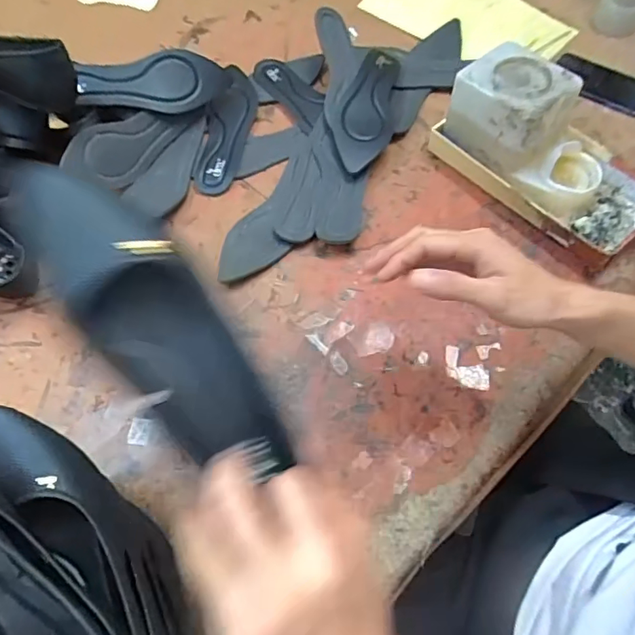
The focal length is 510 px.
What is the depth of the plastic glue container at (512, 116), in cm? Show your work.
Opposite edges: (537, 54), (481, 162)
Physical size ≈ 15.3 cm
Apparent size = √((537 - 481)² + (162 - 54)²) = 122 px
Depth = focal length · physical size / apparent size = 510 · 15.3 / 122 = 64.0 cm
